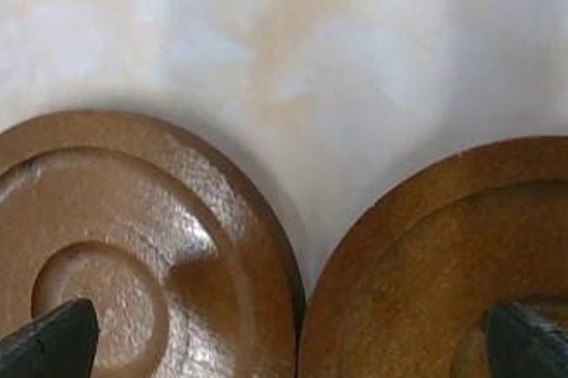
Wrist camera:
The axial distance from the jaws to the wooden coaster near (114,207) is 32 millimetres.
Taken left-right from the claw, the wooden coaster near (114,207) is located 44 millimetres left.
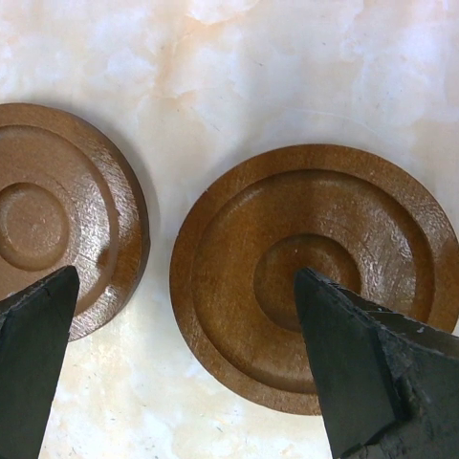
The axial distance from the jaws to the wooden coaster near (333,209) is 16 millimetres.
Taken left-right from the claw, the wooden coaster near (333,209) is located 55 millimetres right.
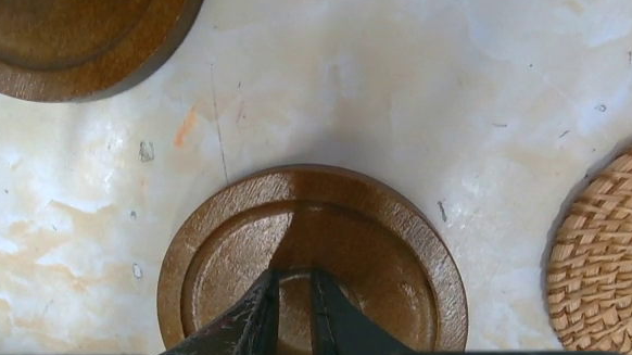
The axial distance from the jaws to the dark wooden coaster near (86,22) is 48 millimetres.
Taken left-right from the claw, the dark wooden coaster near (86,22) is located 63 millimetres left.
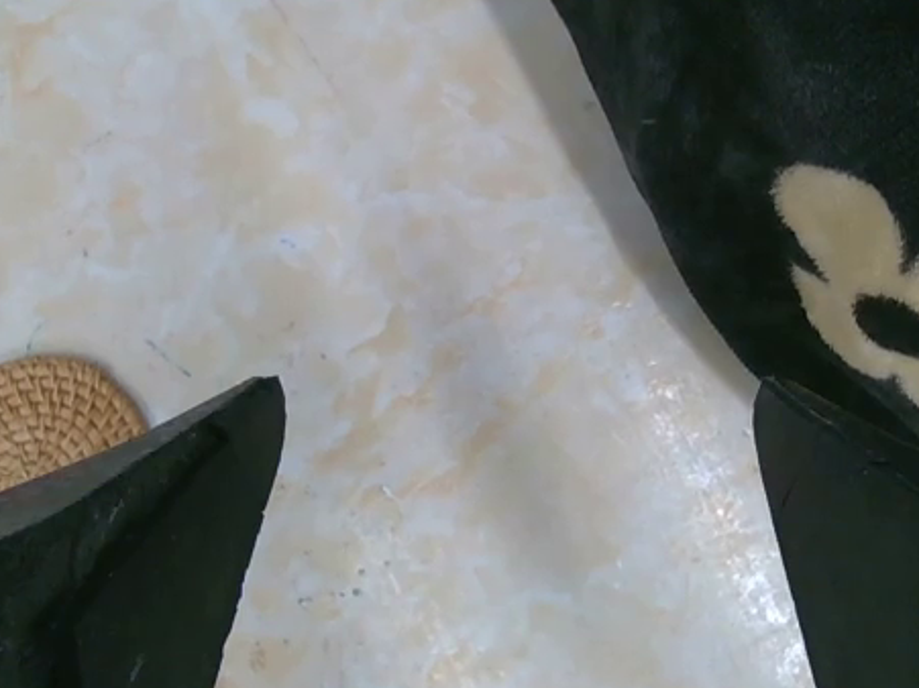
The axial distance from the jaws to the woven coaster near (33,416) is 80 millimetres.
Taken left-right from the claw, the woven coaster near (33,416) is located 193 millimetres left.
